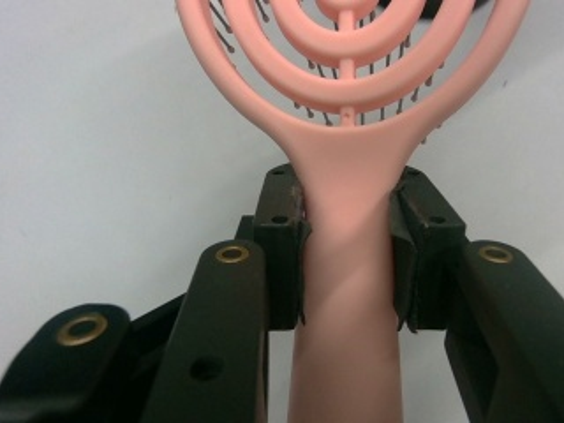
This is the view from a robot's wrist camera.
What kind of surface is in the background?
A plain, pale grey or white surface
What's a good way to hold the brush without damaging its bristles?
Grip it firmly by the smooth handle and keep the bristles from pressing against anything hard.
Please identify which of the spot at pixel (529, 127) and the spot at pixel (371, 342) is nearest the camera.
The spot at pixel (371, 342)
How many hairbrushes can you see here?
There is one hairbrush.
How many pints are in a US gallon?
Eight pints
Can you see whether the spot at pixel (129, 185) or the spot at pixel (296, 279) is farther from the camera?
The spot at pixel (129, 185)
